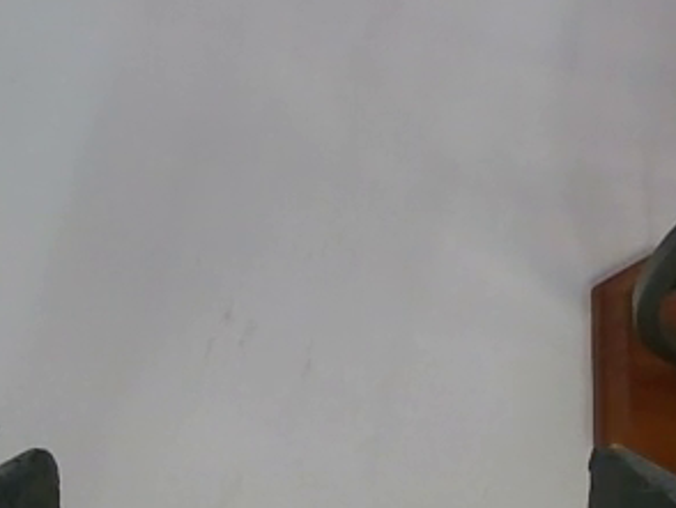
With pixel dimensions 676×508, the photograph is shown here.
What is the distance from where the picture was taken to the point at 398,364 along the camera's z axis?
44.8cm

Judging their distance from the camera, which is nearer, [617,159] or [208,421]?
[208,421]

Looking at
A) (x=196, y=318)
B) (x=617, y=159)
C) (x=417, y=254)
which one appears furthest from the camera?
(x=617, y=159)

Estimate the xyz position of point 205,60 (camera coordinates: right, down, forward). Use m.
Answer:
(-0.072, -0.104, 0.505)

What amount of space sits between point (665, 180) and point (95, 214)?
31.8 cm

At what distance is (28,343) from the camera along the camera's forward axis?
16.63 inches

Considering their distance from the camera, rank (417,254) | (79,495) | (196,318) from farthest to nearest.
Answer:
(417,254) → (196,318) → (79,495)

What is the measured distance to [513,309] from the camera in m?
0.471

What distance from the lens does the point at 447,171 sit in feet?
1.642

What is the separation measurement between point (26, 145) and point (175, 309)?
0.117 metres

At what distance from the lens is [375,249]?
47.3cm

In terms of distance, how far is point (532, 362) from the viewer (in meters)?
0.460

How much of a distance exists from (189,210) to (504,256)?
0.168m

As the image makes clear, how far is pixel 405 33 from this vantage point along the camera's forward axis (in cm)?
53.6

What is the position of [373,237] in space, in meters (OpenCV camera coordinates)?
(0.019, -0.008, 0.476)

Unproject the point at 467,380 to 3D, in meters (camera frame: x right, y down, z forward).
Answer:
(0.066, 0.064, 0.450)

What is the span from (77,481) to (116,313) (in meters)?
0.084

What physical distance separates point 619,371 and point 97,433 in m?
0.259

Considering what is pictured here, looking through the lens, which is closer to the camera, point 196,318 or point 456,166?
point 196,318

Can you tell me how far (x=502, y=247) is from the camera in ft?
1.595

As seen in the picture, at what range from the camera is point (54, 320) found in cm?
42.9

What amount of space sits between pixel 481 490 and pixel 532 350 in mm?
80
